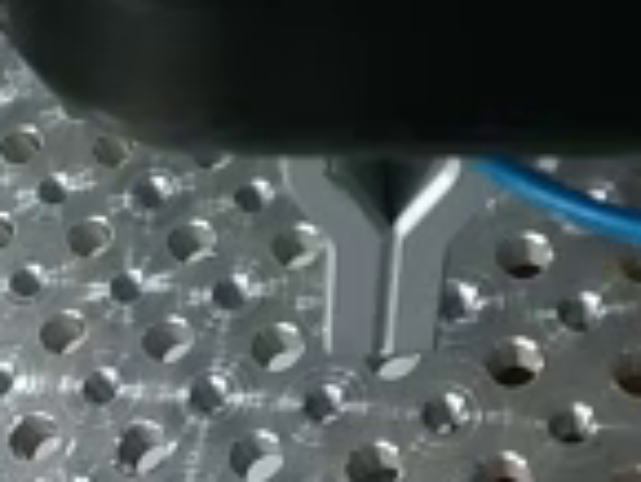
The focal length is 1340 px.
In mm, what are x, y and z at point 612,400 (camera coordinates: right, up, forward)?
(46, -25, 212)

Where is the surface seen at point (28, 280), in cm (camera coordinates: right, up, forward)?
(-5.4, -0.7, 24.7)

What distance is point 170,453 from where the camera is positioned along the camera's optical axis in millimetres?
223

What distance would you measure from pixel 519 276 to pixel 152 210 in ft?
0.226

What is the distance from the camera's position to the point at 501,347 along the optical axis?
0.221 m

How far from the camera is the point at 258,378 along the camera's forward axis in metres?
0.227

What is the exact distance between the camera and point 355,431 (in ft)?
0.715

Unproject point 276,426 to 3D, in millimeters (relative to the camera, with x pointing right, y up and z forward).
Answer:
(-7, -31, 221)

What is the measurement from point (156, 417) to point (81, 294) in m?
0.030

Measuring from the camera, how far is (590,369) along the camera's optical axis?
0.216 m

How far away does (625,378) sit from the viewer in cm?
21.7

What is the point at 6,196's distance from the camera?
0.258 m

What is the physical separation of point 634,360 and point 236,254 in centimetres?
7.1

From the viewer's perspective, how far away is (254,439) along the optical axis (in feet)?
0.725

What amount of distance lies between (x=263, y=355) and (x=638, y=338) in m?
0.062

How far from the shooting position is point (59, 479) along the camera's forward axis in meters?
0.225

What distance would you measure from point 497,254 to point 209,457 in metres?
0.059
